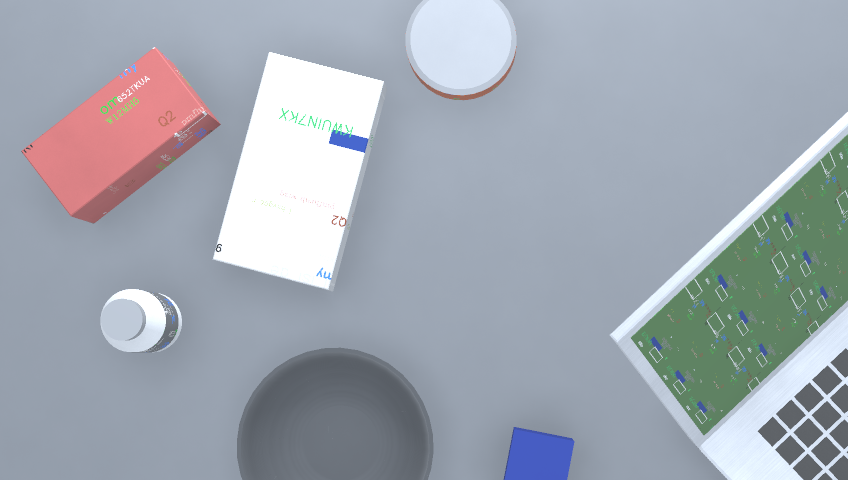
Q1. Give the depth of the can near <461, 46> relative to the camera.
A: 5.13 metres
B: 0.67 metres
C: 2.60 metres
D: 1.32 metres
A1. D

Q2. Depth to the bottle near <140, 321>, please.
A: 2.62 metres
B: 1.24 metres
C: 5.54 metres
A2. B

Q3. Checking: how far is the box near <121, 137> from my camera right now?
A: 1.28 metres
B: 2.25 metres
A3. A

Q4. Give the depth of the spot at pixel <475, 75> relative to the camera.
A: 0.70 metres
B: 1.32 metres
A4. B

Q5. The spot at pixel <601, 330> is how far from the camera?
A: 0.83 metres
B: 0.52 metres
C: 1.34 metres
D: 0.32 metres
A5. C

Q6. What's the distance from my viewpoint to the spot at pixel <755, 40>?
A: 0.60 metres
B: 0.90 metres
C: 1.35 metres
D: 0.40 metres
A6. C

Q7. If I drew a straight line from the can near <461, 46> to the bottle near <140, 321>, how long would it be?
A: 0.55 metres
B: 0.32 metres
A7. B

